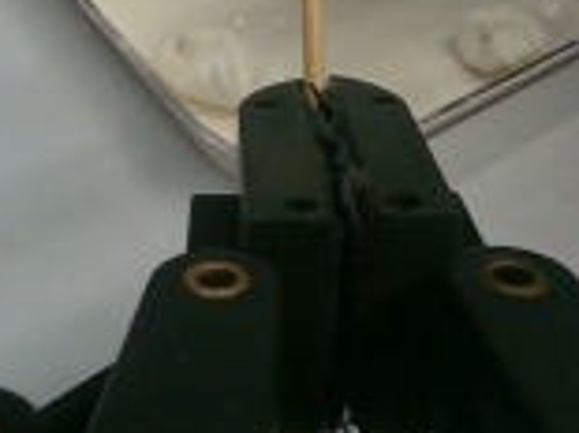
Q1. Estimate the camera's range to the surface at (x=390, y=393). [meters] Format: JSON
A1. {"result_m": 0.085}

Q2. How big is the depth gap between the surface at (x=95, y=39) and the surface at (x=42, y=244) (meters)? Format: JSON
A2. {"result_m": 0.041}

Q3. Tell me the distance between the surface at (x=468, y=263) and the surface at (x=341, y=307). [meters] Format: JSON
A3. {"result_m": 0.014}

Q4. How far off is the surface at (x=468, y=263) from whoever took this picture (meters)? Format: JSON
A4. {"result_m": 0.077}

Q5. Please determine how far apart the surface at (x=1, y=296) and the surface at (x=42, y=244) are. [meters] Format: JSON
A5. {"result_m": 0.015}

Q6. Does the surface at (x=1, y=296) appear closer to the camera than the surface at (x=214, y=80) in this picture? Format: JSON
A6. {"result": true}

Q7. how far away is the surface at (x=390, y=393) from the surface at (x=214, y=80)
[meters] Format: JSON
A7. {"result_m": 0.130}

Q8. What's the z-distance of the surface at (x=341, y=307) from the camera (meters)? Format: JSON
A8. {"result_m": 0.083}

